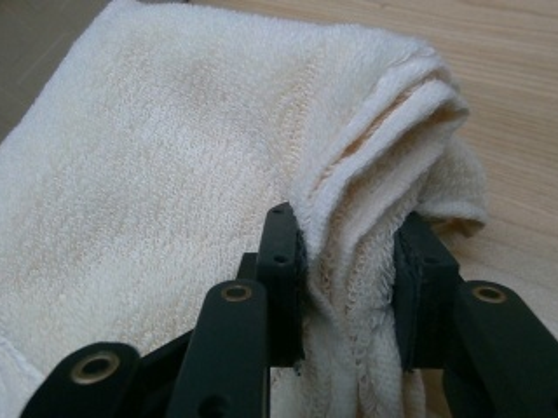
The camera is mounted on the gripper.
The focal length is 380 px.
Question: Which of the point at (534, 171) and the point at (372, 389) is at the front, depth-wise?
Answer: point at (372, 389)

Question: Work out how far the point at (497, 63) is from the camera's viewpoint. (in metres) No need to be exact.
Answer: 0.14

Question: I wonder if the point at (419, 18) is further away from the camera than the point at (407, 293).
Answer: Yep

Question: What is the distance between the camera and the point at (415, 389)? (in metres) No need to be exact.
Answer: 0.08

Question: What distance separates the point at (421, 230) from the camera? (in metres) No need to be exact.
Answer: 0.08

Question: Not the pixel distance, the real one: how far is the point at (421, 230) from the point at (372, 389)? (in metres) No need to be exact.
Answer: 0.04

